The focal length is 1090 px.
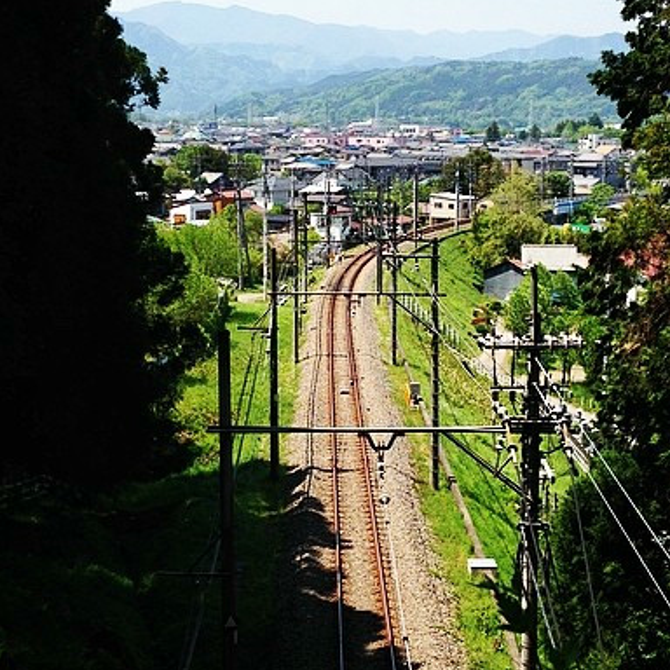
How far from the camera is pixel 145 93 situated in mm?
22022

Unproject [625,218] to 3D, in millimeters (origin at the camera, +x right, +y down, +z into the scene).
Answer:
(3868, -1545, 14374)

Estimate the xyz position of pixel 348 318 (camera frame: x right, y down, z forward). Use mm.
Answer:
(538, -680, 44460)

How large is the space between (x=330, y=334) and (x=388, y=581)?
21.4 meters

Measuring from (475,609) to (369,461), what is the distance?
777 cm

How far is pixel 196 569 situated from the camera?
772 inches

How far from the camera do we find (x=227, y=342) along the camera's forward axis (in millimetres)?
13983

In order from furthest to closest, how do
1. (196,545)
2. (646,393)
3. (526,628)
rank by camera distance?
1. (196,545)
2. (646,393)
3. (526,628)

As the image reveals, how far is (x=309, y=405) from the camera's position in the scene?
3044 cm

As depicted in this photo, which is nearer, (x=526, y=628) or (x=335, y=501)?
(x=526, y=628)

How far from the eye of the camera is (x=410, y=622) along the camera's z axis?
710 inches

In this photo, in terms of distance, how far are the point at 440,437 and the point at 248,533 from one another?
22.2 ft

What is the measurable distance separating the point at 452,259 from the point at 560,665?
68877 millimetres

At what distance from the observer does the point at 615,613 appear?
15.6m

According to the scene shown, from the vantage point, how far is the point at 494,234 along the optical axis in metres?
65.0

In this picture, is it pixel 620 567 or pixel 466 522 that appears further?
pixel 466 522

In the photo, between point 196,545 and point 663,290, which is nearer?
point 663,290

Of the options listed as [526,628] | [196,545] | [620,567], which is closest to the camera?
[526,628]

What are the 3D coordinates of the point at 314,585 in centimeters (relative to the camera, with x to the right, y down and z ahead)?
(-36, 452, 1968)

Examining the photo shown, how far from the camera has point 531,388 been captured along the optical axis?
1098cm

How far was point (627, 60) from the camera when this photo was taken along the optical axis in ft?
50.6

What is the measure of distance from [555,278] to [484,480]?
21.1 metres

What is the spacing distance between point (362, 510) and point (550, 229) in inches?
1906
